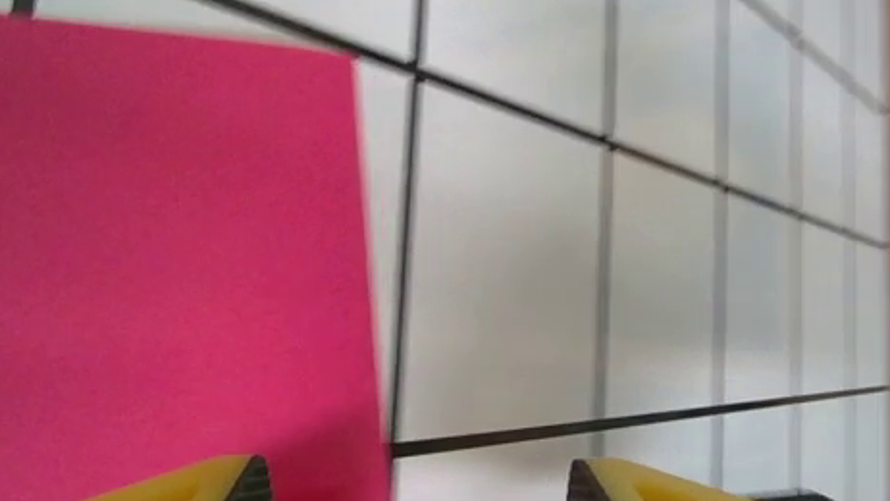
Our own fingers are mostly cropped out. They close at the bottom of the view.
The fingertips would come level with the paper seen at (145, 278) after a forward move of 2.3 inches.
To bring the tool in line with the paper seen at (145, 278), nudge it left.
